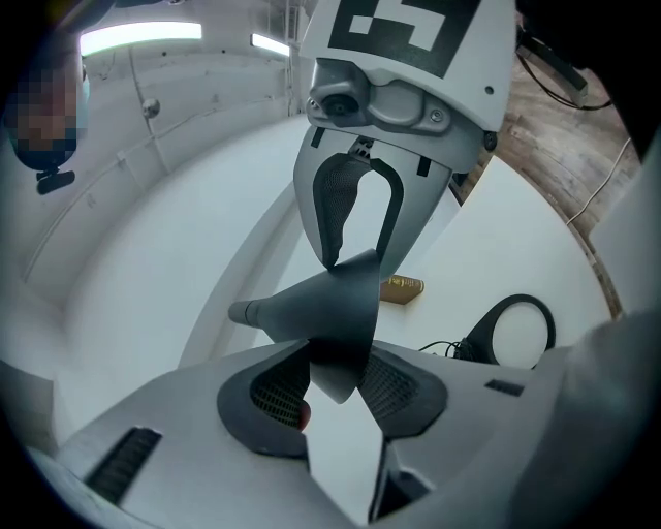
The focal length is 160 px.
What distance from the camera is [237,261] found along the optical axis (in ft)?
1.865

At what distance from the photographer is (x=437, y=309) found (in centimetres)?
41.9

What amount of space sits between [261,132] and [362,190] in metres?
1.976

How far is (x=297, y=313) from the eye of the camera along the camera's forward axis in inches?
5.02

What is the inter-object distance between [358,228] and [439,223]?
671 mm

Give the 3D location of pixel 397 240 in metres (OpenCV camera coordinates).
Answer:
(0.044, -0.016, 0.099)

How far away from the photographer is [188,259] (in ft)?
1.716

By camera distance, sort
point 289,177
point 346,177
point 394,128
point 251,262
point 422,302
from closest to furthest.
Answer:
point 394,128
point 346,177
point 422,302
point 251,262
point 289,177

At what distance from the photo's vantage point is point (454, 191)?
55.98 inches

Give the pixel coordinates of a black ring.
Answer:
(516, 332)

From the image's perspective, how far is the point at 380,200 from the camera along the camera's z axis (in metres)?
1.031

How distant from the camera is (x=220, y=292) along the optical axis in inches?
19.72

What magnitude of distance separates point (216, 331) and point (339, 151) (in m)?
0.694

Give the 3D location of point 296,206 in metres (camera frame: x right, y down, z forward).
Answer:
(-0.226, -0.386, 0.977)

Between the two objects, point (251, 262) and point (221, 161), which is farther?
point (221, 161)

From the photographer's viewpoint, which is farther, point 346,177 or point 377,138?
point 346,177

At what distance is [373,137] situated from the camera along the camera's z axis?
0.240 feet

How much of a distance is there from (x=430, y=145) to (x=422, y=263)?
584 mm
